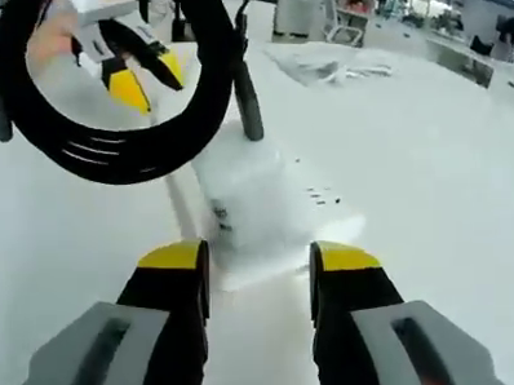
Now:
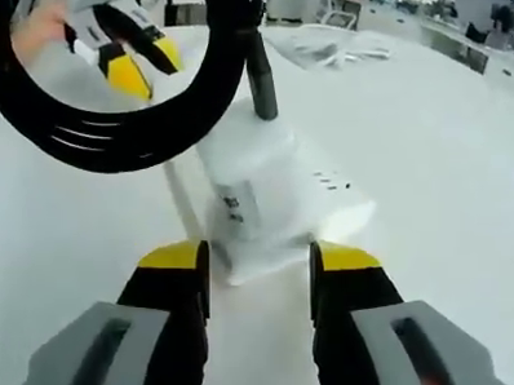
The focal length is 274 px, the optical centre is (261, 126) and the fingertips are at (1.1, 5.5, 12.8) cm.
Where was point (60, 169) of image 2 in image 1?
[67, 179]
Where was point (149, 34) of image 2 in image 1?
[154, 49]
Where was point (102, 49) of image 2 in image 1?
[105, 63]
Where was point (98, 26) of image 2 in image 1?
[103, 41]
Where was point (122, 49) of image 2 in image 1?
[124, 64]
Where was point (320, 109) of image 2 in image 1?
[318, 126]
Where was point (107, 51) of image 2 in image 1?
[110, 64]
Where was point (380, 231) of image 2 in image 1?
[371, 242]
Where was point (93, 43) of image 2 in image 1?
[97, 56]
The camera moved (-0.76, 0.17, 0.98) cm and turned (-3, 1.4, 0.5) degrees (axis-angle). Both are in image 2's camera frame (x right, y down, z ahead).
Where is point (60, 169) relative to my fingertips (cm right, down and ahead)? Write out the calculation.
Same point in image 1: (67, 179)
Lens distortion: too large to triangulate
Depth by eye: about 16.6 cm
Right of the camera: about -15.4 cm
Down from the camera: about 3.3 cm
Offset = (right, down, depth) - fingertips = (-15.4, 3.3, 16.6) - (1.1, 5.5, 12.8) = (-16.5, -2.2, 3.8) cm
If I closed now, would that point be between the fingertips? no
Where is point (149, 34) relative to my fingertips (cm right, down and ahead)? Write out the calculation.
Same point in image 1: (154, 49)
Lens distortion: too large to triangulate
Depth by eye: about 26.3 cm
Right of the camera: about -12.0 cm
Down from the camera: about -9.8 cm
Offset = (right, down, depth) - fingertips = (-12.0, -9.8, 26.3) - (1.1, 5.5, 12.8) = (-13.1, -15.3, 13.5) cm
If I closed now, would that point be between the fingertips? no
